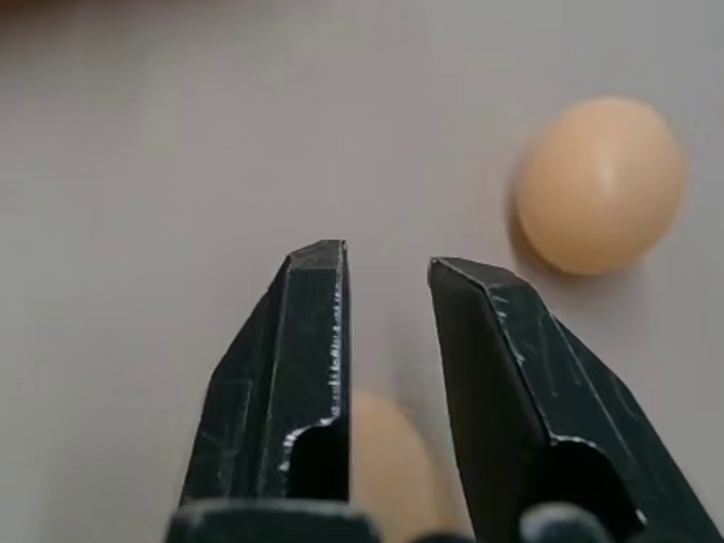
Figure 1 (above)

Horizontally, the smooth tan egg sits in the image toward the right.
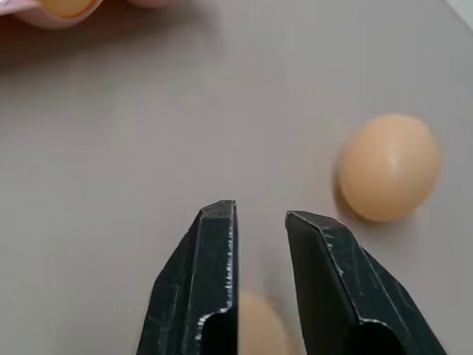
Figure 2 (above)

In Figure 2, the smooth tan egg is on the right.
